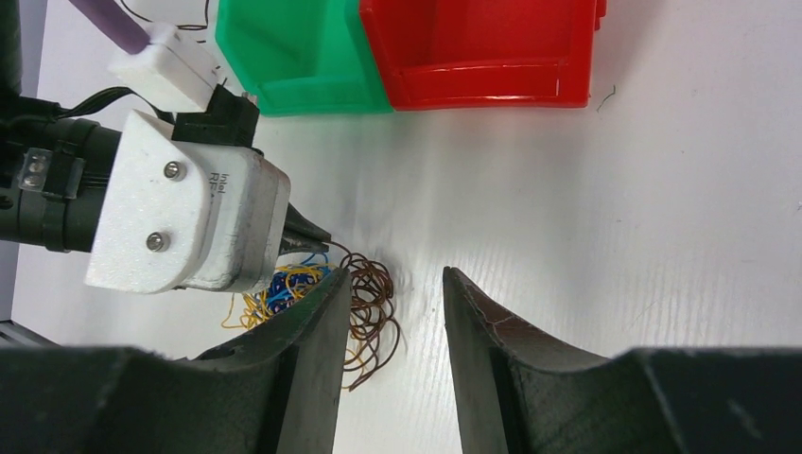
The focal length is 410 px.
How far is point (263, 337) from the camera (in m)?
0.083
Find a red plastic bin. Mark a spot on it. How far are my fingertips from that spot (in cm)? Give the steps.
Where the fingertips would meet: pixel (394, 274), depth ≈ 15.0 cm
Red plastic bin: pixel (482, 38), depth ≈ 27.6 cm
Forward = object depth − fingertip depth = 27.6 − 15.0 = 12.6 cm
Right of the fingertips ≈ 5.8 cm
Down from the fingertips ≈ -14.6 cm
Straight-line distance = √(forward² + right² + down²) = √(12.6² + 5.8² + (-14.6)²) = 20.1 cm
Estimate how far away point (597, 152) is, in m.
0.241
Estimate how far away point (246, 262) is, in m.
0.165
